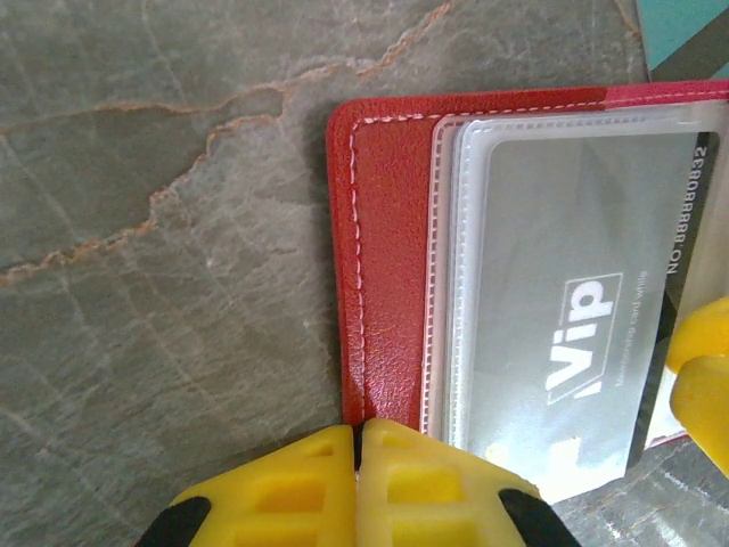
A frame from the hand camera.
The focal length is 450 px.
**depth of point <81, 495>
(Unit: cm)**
About 7 cm

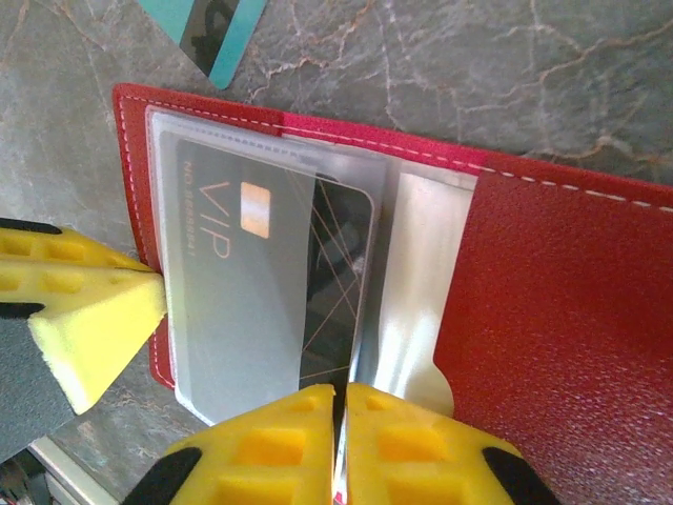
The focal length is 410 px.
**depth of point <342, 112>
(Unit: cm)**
About 8 cm

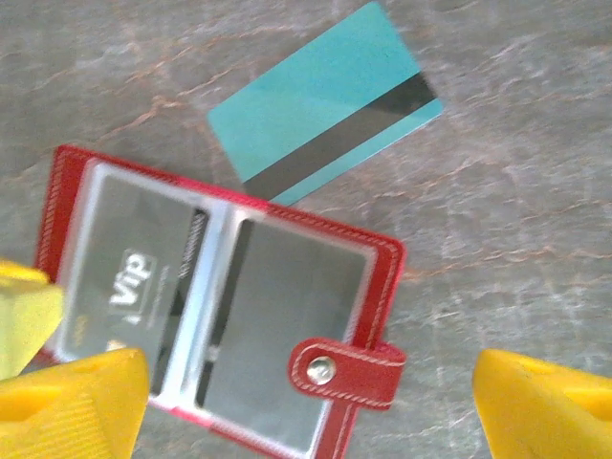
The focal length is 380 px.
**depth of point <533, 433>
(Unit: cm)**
About 7 cm

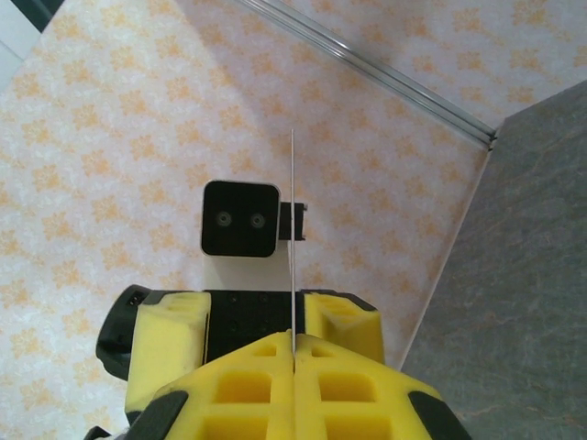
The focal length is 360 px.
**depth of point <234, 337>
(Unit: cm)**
About 18 cm

